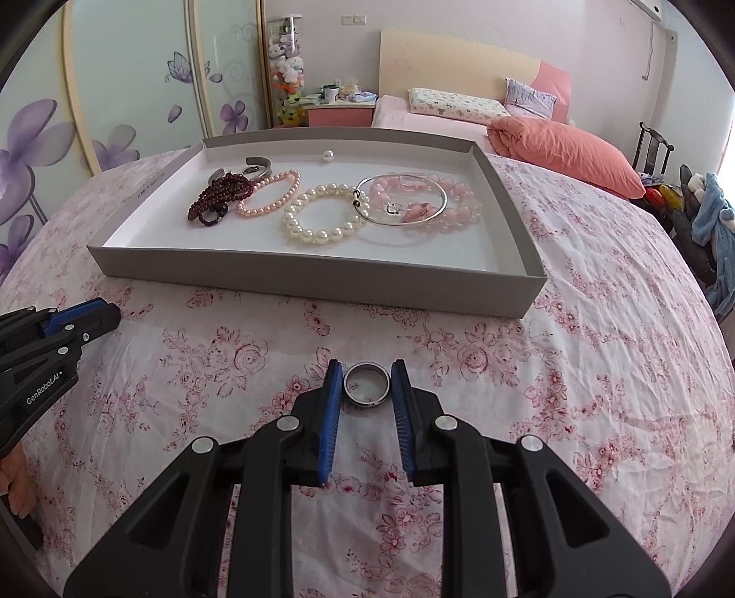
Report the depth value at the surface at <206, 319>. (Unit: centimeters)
14.4

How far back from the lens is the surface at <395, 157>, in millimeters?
268

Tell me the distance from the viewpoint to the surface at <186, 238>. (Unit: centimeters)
19.0

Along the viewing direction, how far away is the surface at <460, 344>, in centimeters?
13.8

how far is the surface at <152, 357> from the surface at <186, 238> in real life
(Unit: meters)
0.106

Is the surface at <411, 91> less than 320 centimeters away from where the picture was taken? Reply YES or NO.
YES.

